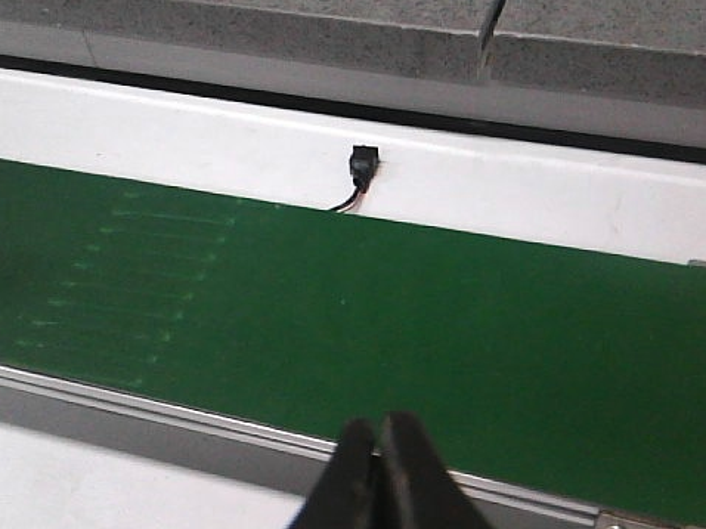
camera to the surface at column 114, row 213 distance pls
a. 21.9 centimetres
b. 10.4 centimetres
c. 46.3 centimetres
c
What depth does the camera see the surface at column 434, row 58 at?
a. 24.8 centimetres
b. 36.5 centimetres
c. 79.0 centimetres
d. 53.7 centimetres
d
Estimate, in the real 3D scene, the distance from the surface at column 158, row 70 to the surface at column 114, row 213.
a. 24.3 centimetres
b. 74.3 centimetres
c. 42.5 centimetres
a
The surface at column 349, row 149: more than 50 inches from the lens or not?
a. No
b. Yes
a
